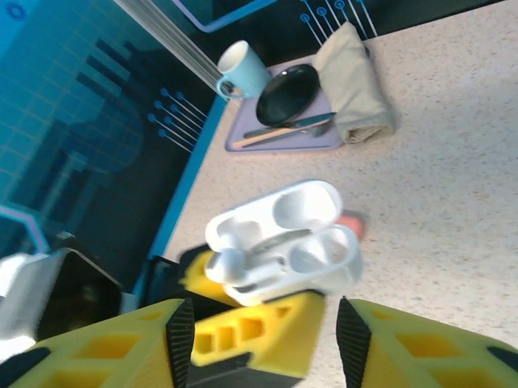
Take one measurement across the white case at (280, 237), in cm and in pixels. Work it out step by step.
Real span ≈ 4.1 cm
Opposite edges: (265, 195), (300, 290)
Apparent span = √((300 - 265)² + (290 - 195)²) = 101 px
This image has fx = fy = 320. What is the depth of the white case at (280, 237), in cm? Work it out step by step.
Depth = focal length · real span / apparent span = 320 · 4.1 / 101 = 13.0 cm
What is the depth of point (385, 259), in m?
0.403
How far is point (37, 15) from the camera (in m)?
0.579
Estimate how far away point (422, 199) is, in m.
0.407
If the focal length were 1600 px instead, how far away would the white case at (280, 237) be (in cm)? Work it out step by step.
Depth = focal length · real span / apparent span = 1600 · 4.1 / 101 = 65.0 cm
